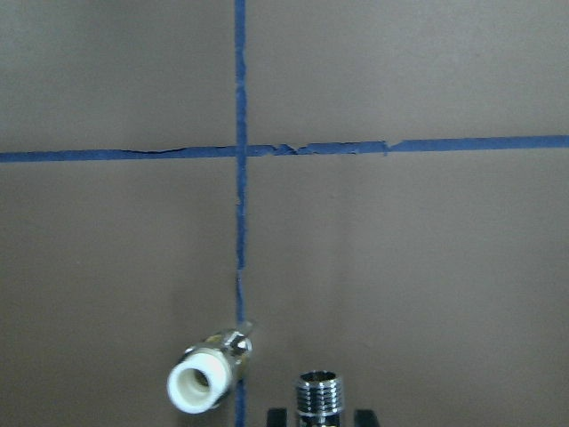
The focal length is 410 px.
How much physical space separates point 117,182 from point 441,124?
0.954 ft

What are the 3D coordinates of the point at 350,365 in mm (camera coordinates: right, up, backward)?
(54, -127, -340)

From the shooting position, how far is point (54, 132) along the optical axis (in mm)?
392

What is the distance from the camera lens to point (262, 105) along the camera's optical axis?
0.365 meters

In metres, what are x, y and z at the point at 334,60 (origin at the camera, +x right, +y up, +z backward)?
(0.043, 0.132, -0.358)

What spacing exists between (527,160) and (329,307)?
20.0 cm

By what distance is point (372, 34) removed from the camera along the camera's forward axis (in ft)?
1.164

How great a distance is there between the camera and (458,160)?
0.338 m

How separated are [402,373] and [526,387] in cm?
9.5

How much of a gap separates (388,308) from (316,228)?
8.9cm

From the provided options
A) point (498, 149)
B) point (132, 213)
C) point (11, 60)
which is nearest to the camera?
point (498, 149)

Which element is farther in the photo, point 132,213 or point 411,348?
point 132,213

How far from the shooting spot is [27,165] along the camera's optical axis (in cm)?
39.4

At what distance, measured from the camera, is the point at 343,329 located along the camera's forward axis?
34.3 cm

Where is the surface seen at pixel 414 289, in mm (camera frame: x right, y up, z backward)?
(106, -63, -337)

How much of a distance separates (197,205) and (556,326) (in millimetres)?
309

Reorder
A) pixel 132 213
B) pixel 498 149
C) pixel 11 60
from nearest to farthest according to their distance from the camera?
1. pixel 498 149
2. pixel 132 213
3. pixel 11 60

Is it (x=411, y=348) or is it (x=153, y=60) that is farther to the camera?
(x=153, y=60)

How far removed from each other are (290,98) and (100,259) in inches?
8.89

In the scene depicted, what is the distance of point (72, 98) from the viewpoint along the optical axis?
392 millimetres

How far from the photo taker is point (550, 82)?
331 millimetres

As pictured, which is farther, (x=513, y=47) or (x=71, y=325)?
(x=71, y=325)

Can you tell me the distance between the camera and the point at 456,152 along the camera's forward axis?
33.9cm
